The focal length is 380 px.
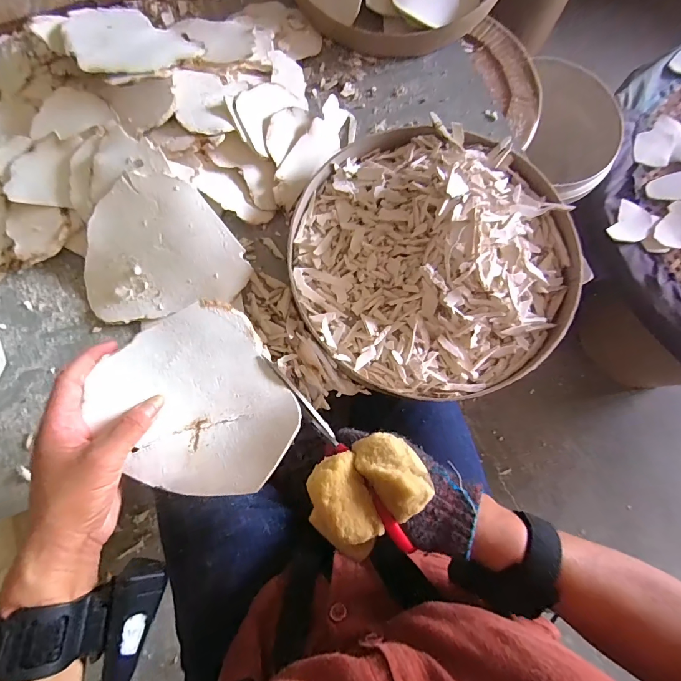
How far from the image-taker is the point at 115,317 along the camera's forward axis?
0.410 metres

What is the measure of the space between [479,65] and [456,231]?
1.027 feet

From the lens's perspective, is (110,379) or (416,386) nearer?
(110,379)

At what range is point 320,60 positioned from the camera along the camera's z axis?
19.58 inches

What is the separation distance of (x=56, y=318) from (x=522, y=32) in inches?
50.42

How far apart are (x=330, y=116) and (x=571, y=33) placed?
41.12 inches

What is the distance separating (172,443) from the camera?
0.297 m

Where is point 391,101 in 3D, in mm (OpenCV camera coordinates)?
(66, -307, 485)

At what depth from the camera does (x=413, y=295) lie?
1.305 ft

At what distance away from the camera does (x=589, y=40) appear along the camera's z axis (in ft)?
3.260

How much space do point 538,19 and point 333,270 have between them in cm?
109.3

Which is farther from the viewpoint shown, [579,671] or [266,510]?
[266,510]

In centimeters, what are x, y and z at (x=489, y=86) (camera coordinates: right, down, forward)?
(19.8, -33.7, 50.1)

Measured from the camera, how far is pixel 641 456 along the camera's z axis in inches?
34.94

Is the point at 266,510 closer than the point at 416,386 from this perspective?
No

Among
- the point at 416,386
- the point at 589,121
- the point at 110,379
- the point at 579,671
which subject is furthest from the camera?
the point at 589,121

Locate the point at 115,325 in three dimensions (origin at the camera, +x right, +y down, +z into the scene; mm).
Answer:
(-246, -16, 413)

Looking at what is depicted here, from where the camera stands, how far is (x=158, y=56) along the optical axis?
0.389 m

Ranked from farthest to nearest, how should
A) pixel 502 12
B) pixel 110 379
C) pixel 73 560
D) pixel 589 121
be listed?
pixel 502 12 → pixel 589 121 → pixel 110 379 → pixel 73 560

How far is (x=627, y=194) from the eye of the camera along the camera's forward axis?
2.392 feet

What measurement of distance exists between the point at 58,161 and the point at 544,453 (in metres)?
1.034

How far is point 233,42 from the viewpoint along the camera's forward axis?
45.5cm

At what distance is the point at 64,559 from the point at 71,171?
374 mm
